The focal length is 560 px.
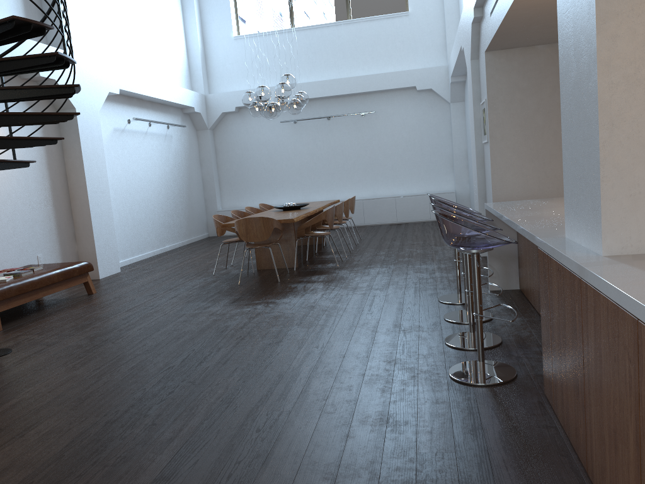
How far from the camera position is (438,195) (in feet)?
40.5

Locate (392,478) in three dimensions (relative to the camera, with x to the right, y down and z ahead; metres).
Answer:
(0.30, 0.99, 2.35)

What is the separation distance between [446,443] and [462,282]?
353 centimetres

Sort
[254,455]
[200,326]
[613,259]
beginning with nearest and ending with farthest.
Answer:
[613,259]
[254,455]
[200,326]

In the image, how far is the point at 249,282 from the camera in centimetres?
708

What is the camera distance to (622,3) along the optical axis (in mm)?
2125

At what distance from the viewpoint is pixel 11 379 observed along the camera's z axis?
4.09m

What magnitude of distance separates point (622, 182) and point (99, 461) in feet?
8.77

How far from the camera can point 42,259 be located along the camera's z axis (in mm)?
7673

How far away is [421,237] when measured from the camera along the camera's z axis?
9.86 m

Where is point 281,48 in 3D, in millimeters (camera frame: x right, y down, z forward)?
(-958, -4483, 12972)

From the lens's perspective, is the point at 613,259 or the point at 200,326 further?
the point at 200,326

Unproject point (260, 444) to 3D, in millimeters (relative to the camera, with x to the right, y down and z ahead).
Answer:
(-305, 996, 2748)

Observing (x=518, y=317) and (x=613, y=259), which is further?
(x=518, y=317)

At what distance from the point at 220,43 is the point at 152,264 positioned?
624 cm

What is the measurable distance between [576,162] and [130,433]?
2.64 metres

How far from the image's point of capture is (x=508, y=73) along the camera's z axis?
642 centimetres

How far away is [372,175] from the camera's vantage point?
13005 mm

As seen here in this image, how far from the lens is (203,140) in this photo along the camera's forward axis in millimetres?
13289

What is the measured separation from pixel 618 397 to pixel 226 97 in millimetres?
12326

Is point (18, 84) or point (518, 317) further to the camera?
point (18, 84)

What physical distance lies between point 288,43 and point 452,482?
476 inches

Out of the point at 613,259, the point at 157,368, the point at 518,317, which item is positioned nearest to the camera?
the point at 613,259
